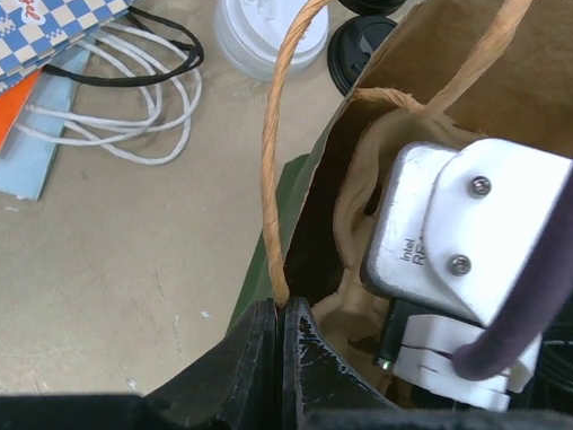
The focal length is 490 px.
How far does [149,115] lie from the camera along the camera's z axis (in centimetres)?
37.6

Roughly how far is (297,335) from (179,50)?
33.6cm

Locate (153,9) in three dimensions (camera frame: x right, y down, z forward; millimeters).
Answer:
(-106, -165, 397)

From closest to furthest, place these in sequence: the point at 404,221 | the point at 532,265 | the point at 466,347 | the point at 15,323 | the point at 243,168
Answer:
the point at 532,265
the point at 466,347
the point at 404,221
the point at 15,323
the point at 243,168

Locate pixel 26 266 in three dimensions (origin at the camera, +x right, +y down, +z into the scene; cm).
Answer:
(-18.3, 3.7, 34.6)

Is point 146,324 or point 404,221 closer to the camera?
point 404,221

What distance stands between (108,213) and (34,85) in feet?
0.33

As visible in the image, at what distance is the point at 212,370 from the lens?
0.09 meters

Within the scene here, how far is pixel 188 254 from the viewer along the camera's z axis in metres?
0.38

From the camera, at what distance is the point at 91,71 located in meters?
0.37

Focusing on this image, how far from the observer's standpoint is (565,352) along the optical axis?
0.15 metres

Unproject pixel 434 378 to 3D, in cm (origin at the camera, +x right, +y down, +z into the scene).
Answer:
(3.1, 3.4, 9.9)

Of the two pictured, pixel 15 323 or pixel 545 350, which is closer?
pixel 545 350

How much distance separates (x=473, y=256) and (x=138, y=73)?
33.9 centimetres

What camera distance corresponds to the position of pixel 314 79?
0.43 meters

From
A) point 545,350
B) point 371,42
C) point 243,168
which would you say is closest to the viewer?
point 545,350

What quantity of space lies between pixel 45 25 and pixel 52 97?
4.9cm

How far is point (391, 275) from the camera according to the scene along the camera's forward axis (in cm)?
11.3

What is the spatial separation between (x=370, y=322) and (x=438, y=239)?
15.9 centimetres

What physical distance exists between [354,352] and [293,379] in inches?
7.94

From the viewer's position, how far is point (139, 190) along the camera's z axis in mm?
375

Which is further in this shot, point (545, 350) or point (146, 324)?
point (146, 324)

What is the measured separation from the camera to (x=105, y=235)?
363 millimetres
